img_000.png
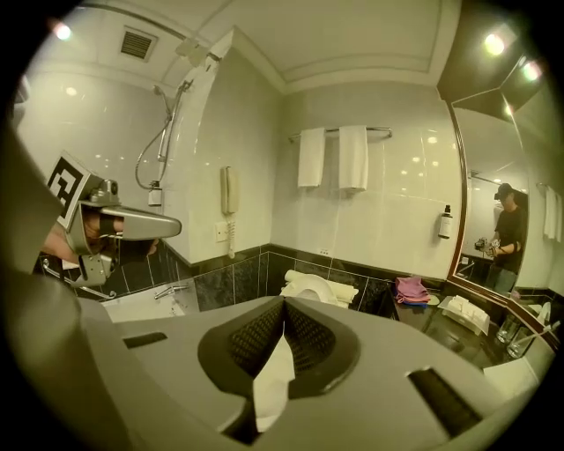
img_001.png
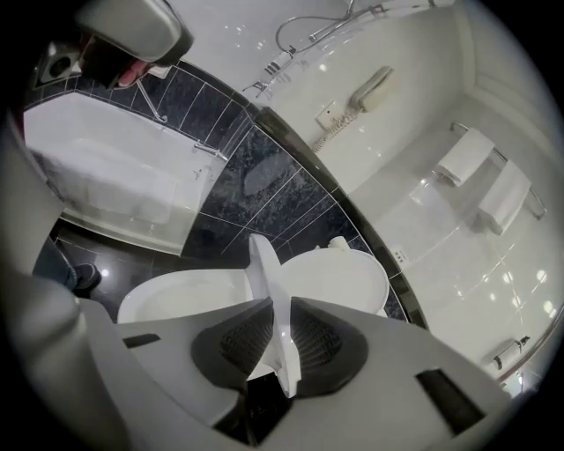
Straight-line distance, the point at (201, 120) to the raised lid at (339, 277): 1307 mm.
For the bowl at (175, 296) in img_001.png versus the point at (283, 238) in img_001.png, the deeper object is the point at (283, 238) in img_001.png.
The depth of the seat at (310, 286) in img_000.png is 639 mm.
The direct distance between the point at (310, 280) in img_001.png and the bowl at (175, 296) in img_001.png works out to 451 mm.
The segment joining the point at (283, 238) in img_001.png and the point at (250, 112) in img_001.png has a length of 702 mm.
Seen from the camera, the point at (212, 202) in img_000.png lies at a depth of 545 mm.
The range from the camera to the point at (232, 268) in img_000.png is 701 mm.
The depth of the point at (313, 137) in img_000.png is 667 mm.
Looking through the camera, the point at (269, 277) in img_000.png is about 1022 mm away.
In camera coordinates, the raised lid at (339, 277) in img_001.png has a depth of 408 mm.
